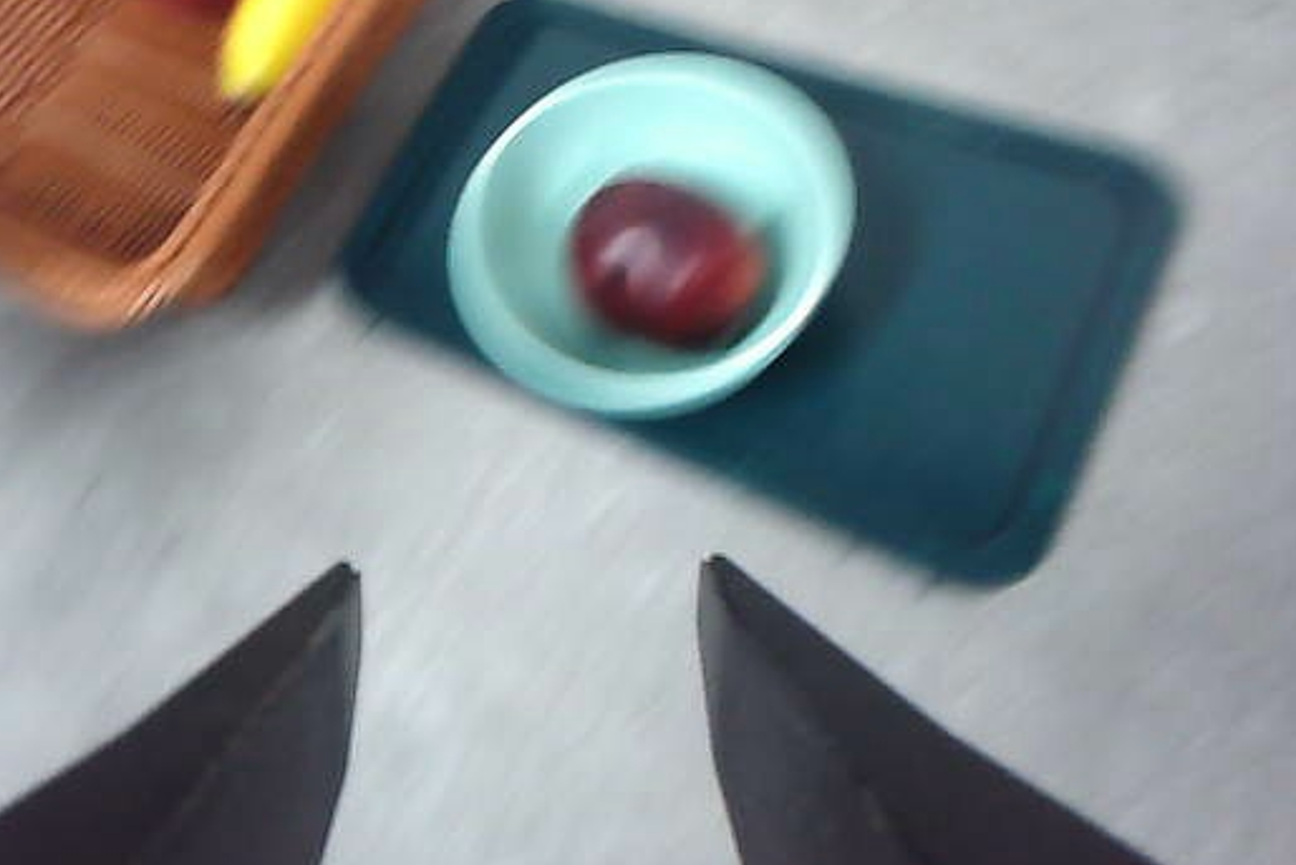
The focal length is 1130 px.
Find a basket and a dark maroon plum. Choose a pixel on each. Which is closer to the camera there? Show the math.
Basket: at (41, 124), depth: about 50.8 cm
Dark maroon plum: at (669, 271), depth: about 34.9 cm
Comparison: 34.9 < 50.8
Answer: dark maroon plum
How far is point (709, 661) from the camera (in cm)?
11.3
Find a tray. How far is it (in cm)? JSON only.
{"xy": [926, 417], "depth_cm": 36.4}
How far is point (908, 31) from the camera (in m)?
0.428
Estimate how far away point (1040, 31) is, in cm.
41.4
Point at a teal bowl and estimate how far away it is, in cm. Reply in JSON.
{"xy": [709, 124], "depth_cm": 38.6}
